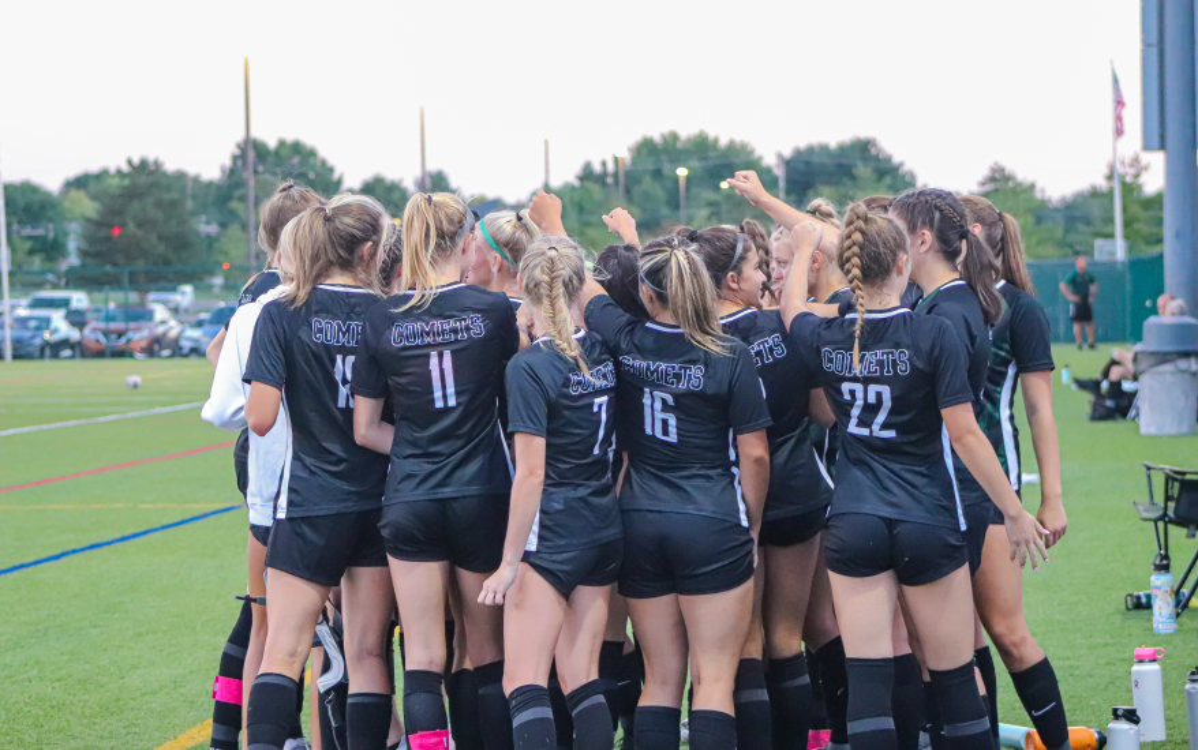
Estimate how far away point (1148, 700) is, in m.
9.609
